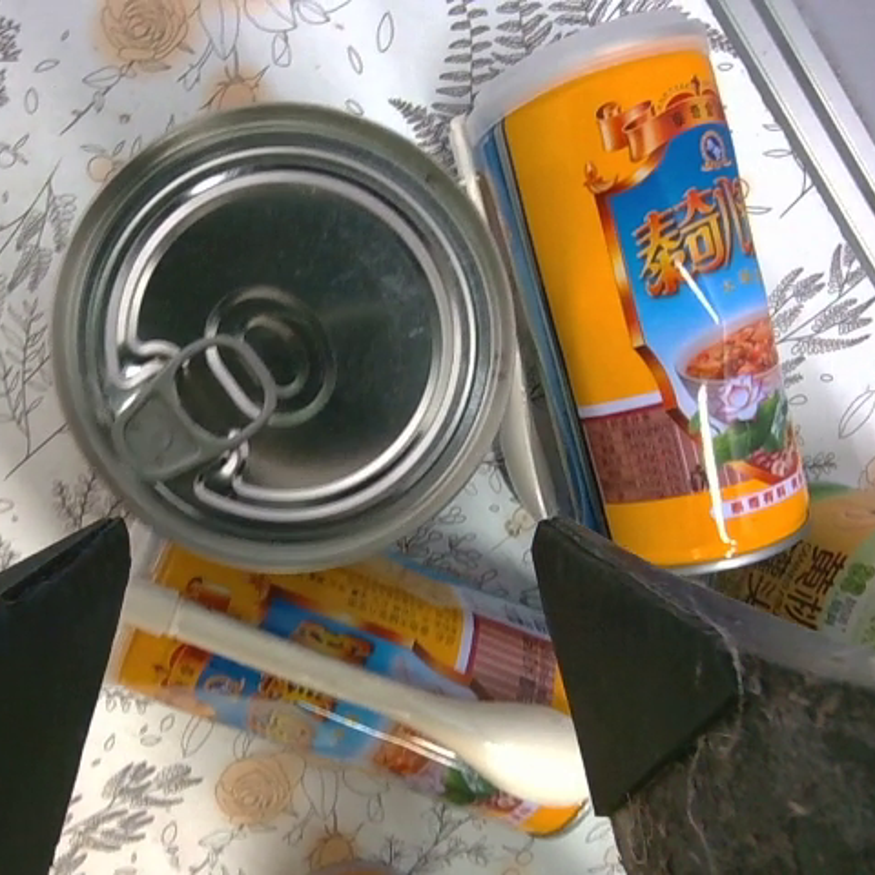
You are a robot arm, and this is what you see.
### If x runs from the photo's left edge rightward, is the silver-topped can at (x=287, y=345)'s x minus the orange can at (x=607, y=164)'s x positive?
no

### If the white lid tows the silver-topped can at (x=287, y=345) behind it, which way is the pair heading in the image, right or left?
right

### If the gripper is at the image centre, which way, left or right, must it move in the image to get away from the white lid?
left

